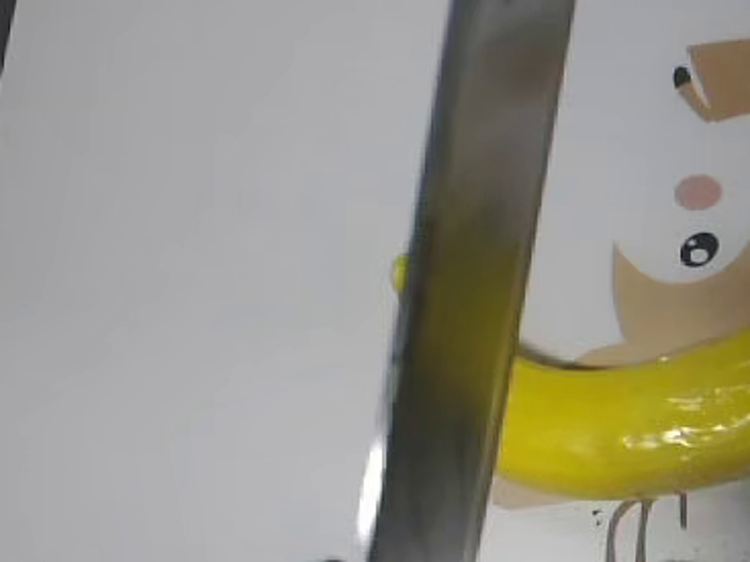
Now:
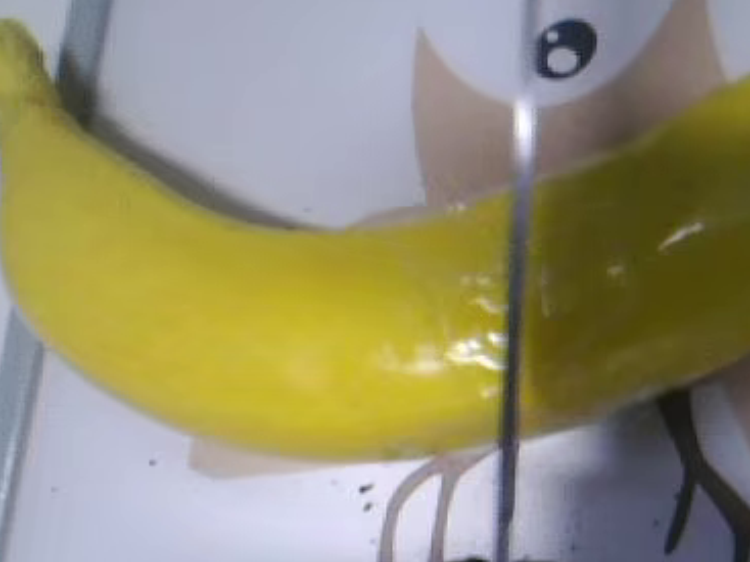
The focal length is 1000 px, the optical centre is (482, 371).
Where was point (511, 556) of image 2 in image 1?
[687, 551]
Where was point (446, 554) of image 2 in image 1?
[647, 551]
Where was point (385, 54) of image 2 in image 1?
[594, 260]
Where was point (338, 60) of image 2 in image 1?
[567, 265]
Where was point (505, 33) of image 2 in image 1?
[664, 242]
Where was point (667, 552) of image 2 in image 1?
out of view
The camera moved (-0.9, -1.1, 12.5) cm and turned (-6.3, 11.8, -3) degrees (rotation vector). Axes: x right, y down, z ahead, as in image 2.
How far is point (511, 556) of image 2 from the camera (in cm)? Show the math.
Same point in image 1: (687, 551)
Lens distortion: small
Corrected for the turn = (687, 551) rotated by (6.3, -11.8, 3) degrees = (470, 441)
Shift in y = 441 − 556 = -115 px
Pixels from centre = 441 − 371 = 70 px
Depth = (focal length × move down − pixels from centre × move ahead) ÷ shift = (1000 × (-1.1) − 70 × 12.5) ÷ (-115) = (-1100 − 875) ÷ (-115) = -1975 ÷ (-115) = 17.2 cm
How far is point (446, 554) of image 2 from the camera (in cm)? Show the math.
Same point in image 1: (647, 551)
Lens distortion: small
Corrected for the turn = (647, 551) rotated by (6.3, -11.8, 3) degrees = (432, 440)
Shift in y = 440 − 554 = -114 px
Pixels from centre = 440 − 371 = 69 px
Depth = (focal length × move down − pixels from centre × move ahead) ÷ shift = (1000 × (-1.1) − 69 × 12.5) ÷ (-114) = (-1100 − 862.5) ÷ (-114) = -1962.5 ÷ (-114) = 17.2 cm
